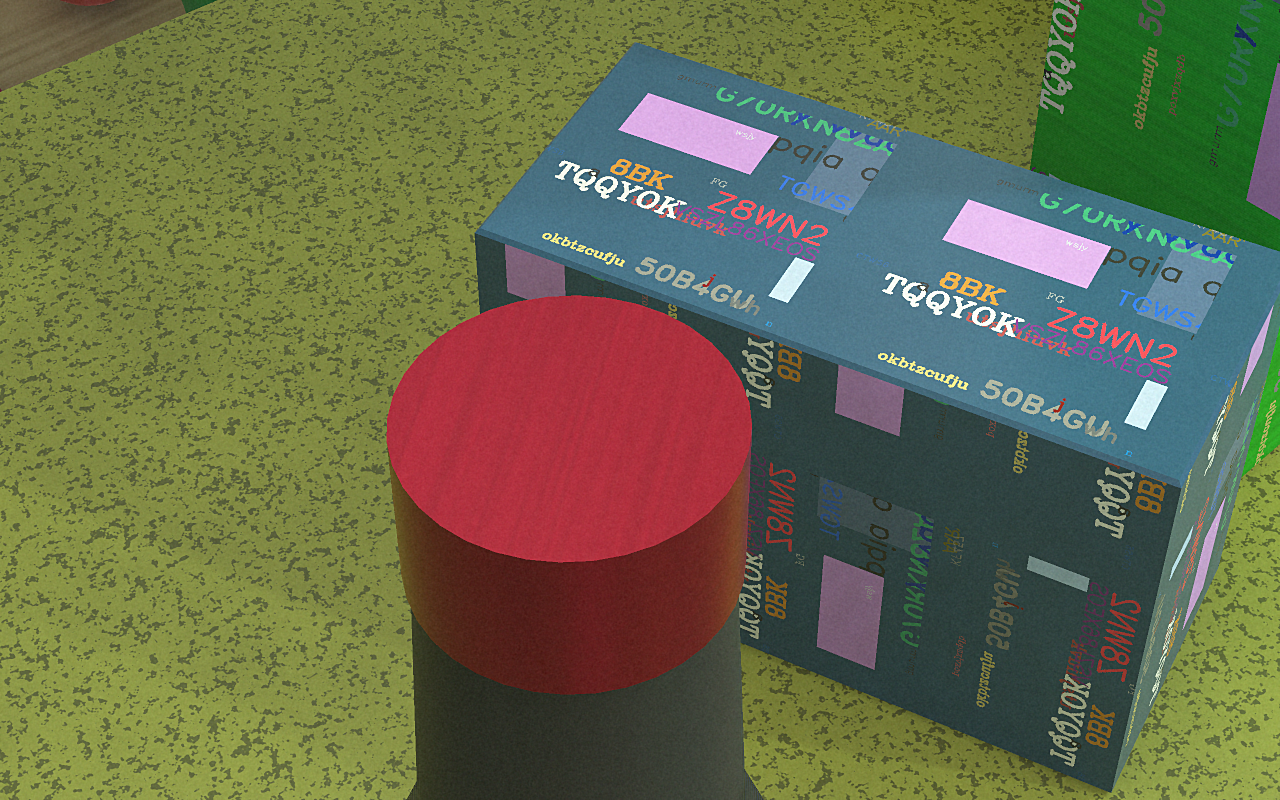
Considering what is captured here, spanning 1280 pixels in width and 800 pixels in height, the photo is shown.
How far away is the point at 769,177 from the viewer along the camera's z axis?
0.448 meters

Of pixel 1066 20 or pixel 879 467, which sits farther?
pixel 1066 20

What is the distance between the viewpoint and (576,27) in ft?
2.018

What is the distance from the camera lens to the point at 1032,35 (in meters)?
0.612

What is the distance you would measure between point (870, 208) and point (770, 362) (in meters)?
0.037

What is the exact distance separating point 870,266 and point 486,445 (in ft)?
0.771

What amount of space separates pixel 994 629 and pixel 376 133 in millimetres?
216

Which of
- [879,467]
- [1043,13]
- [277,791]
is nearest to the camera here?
[879,467]

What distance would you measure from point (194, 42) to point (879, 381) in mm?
260

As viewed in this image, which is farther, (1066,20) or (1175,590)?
(1066,20)

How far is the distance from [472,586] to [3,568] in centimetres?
31.6

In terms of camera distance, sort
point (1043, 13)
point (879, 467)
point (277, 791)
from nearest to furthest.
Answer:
point (879, 467), point (277, 791), point (1043, 13)

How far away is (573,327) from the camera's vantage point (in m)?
0.214

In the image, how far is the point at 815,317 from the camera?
1.389 feet

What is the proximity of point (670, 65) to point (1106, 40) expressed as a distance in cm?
8.1

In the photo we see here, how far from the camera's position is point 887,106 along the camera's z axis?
59.4cm

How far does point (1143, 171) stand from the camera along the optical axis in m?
0.475

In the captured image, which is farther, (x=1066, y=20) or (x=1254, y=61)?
(x=1066, y=20)

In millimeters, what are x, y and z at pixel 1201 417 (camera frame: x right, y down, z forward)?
(91, 3, 407)

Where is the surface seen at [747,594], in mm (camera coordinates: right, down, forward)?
(20, 36, 471)

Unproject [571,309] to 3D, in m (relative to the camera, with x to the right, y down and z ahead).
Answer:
(-0.006, -0.008, 0.215)

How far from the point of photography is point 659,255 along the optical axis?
1.424 ft

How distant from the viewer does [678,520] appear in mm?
199
